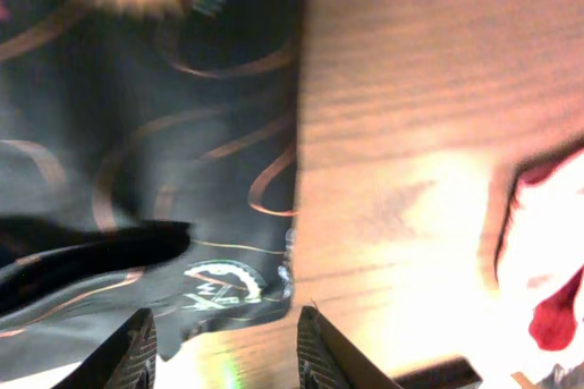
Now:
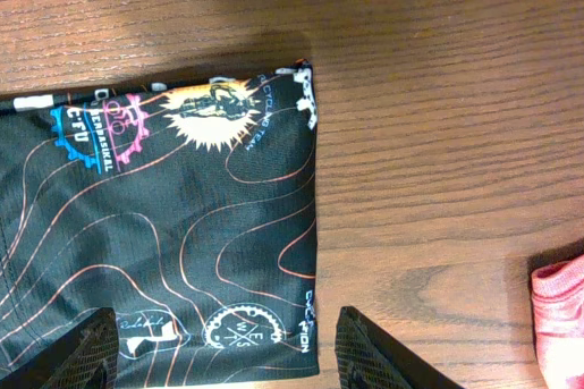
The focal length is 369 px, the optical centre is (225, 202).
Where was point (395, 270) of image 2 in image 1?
[380, 189]
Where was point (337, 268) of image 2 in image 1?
[318, 192]
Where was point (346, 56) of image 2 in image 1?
out of view
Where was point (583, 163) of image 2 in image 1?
out of view
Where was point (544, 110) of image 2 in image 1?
out of view
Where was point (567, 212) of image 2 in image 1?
[569, 107]
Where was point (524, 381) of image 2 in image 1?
[478, 285]
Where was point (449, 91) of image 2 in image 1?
out of view
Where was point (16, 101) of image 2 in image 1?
out of view
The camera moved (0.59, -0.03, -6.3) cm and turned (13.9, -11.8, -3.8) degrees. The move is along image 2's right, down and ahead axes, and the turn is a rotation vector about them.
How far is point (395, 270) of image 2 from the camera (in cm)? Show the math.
In image 1: (380, 189)
Lens distortion: small
Without the rotation = (380, 189) rotated by (-13.9, 11.8, 3.8) degrees = (483, 299)
Parallax in x = 483 - 395 = 88 px
Pixels from centre = 483 - 225 = 258 px
Depth = (focal length * move right - pixels from centre * move ahead) / parallax = (369 * 0.59 - 258 * (-6.3)) / 88 = (217.71 - (-1625.4)) / 88 = 1843.11 / 88 = 20.9 cm
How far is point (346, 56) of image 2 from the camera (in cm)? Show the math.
In image 1: out of view, so can't triangulate
Depth: about 17.0 cm
